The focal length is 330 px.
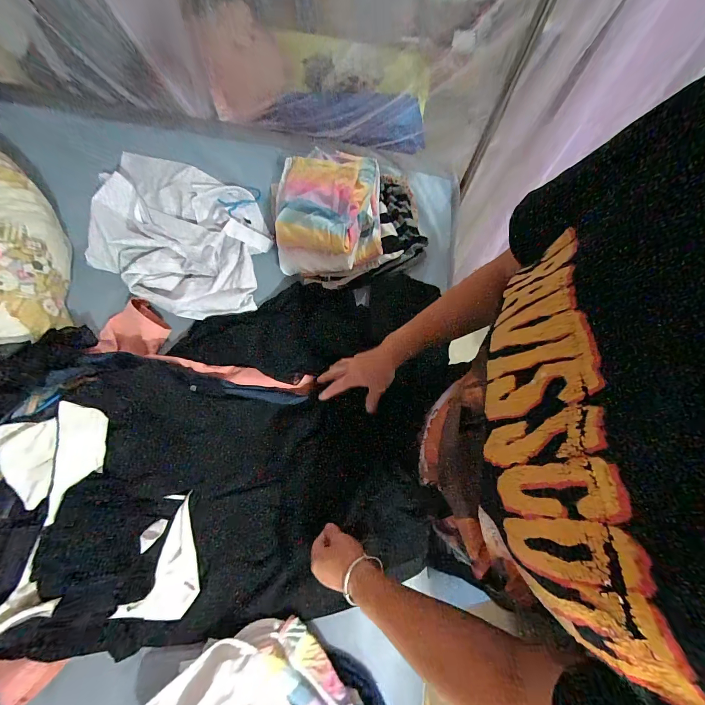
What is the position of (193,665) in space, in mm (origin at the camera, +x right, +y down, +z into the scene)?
(-235, 464, 487)

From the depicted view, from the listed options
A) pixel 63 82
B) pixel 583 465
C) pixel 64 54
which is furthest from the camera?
pixel 63 82

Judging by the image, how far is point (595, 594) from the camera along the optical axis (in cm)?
14.3

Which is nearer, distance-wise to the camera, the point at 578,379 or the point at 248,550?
the point at 578,379

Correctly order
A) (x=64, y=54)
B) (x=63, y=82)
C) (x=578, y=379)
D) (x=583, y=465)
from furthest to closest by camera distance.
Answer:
(x=63, y=82) > (x=64, y=54) > (x=578, y=379) > (x=583, y=465)

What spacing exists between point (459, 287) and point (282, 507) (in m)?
0.477

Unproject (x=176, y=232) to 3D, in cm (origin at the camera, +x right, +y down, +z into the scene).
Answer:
(-39.1, -26.6, 72.7)

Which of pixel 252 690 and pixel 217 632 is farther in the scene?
pixel 217 632

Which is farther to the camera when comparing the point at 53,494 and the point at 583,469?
the point at 53,494

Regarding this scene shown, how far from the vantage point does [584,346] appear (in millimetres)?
184

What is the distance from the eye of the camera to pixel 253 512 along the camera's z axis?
576mm

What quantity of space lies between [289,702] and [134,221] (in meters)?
0.924

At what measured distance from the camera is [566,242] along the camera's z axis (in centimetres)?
22.8

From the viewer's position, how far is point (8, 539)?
517 mm

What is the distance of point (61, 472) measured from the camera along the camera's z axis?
21.00 inches

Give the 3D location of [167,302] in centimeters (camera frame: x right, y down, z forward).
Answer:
(-38.2, -10.4, 67.9)

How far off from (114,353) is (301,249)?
0.412 meters

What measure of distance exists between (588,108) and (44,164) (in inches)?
46.89

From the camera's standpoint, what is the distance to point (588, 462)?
15.6 cm

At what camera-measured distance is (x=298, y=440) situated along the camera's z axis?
611 mm

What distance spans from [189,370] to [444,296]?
496 mm

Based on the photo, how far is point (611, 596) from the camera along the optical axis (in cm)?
13.7

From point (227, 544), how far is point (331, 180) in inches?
28.40
